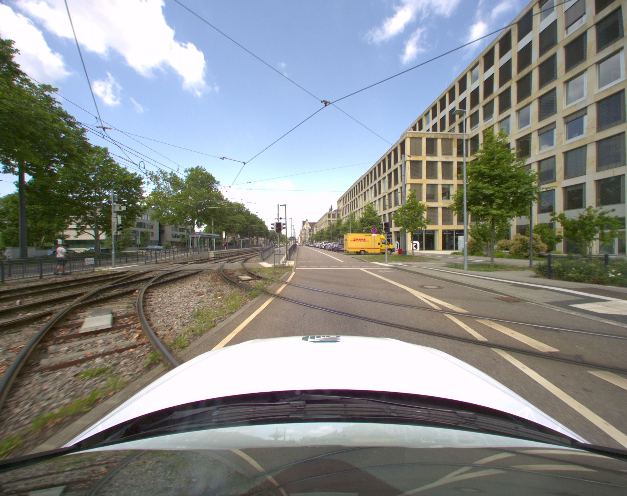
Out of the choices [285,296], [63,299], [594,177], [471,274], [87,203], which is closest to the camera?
[285,296]

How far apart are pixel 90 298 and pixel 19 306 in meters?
1.57

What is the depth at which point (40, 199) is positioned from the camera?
2301 centimetres

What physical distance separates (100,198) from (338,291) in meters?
32.4

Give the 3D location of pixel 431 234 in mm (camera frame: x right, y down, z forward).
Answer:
(22134, -2246, 45510)

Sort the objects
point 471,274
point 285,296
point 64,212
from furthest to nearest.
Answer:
point 64,212, point 471,274, point 285,296

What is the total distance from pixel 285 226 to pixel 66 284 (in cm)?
1140

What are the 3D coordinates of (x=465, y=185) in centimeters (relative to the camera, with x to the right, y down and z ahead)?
(979, -402, 1558)

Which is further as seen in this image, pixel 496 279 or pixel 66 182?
pixel 66 182

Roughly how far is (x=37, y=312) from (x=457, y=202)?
60.4ft

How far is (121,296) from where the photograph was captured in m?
7.81

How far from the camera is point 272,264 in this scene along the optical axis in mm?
14657

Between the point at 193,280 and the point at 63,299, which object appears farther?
the point at 193,280

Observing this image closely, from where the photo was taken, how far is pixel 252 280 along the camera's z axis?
9504mm

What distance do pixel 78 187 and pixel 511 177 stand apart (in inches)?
1617

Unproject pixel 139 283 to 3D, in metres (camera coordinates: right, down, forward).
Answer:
(-7.76, 1.56, 10.18)

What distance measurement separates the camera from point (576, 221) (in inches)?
591

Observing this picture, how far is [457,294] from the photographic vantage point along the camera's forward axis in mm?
6336

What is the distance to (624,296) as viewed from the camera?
17.7 ft

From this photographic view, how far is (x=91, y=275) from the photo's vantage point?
474 inches

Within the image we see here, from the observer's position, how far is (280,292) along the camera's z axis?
6771mm

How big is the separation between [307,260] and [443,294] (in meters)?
11.8
